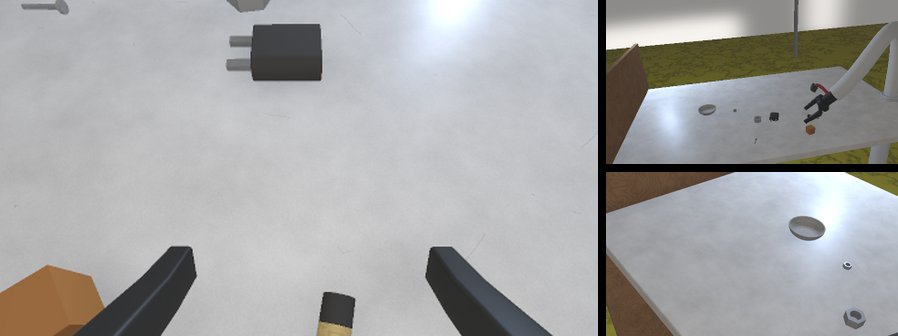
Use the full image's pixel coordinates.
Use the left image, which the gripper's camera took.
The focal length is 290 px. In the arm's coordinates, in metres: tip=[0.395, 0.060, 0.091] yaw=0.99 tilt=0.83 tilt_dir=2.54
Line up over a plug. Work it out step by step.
Plug: pixel (281, 52)
Where the gripper would land, going straight down: (308, 270)
Offset right in the image ≈ -0.017 m
Offset up in the image ≈ 0.128 m
Image right, in the arm's axes = (cos(yaw), sin(yaw)) = (cos(0.99), sin(0.99)) = (0.549, 0.836)
Image up, in the arm's axes = (-sin(yaw), cos(yaw)) = (-0.836, 0.549)
Move = offset right × image right + offset up × image up = -0.017 × (0.549, 0.836) + 0.128 × (-0.836, 0.549) = (-0.116, 0.056) m
New position = tip + move = (0.395, 0.060) + (-0.116, 0.056) = (0.279, 0.116) m
Length of the move = √((-0.116)² + 0.056²) = 0.129 m
Lined up to begin with (within 0.02 m)? 0.129 ≥ 0.02, so no
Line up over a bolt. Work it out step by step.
Bolt: pixel (58, 6)
Where the gripper would land, going straight down: (308, 270)
Offset right in the image ≈ -0.185 m
Offset up in the image ≈ 0.187 m
Image right, in the arm's axes = (cos(yaw), sin(yaw)) = (cos(0.99), sin(0.99)) = (0.549, 0.836)
Image up, in the arm's axes = (-sin(yaw), cos(yaw)) = (-0.836, 0.549)
Move = offset right × image right + offset up × image up = -0.185 × (0.549, 0.836) + 0.187 × (-0.836, 0.549) = (-0.258, -0.052) m
New position = tip + move = (0.395, 0.060) + (-0.258, -0.052) = (0.137, 0.008) m
Length of the move = √((-0.258)² + (-0.052)²) = 0.263 m
Lined up to begin with (within 0.02 m)? 0.263 ≥ 0.02, so no
